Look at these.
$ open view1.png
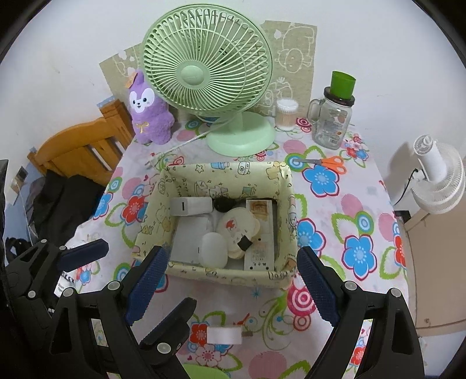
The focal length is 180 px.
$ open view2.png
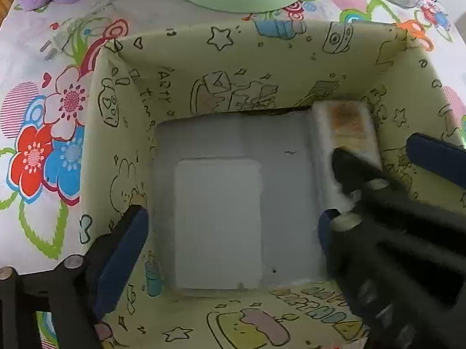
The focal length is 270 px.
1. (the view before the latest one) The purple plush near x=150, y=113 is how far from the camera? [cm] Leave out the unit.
39
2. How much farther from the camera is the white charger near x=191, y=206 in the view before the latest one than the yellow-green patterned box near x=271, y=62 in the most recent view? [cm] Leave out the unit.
12
